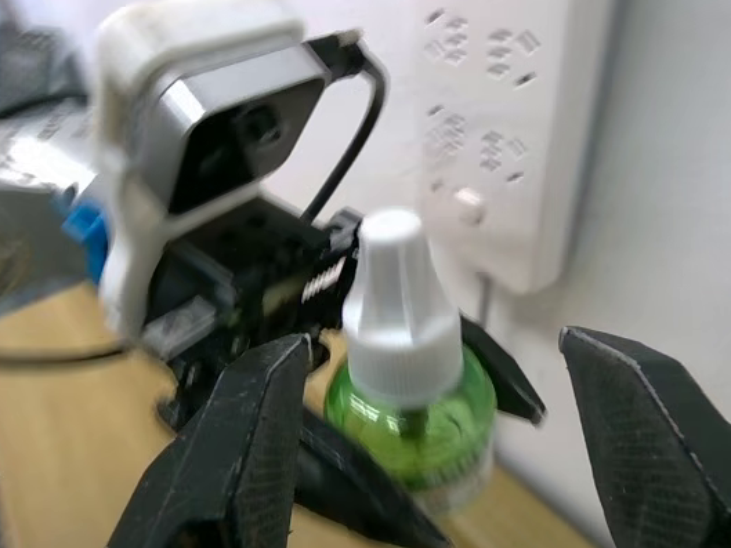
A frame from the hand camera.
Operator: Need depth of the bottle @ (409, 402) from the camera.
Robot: About 13.6cm
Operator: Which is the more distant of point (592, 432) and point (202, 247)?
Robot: Point (202, 247)
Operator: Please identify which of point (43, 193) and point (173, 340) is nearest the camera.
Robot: Point (173, 340)
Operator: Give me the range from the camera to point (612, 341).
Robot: About 8.7cm
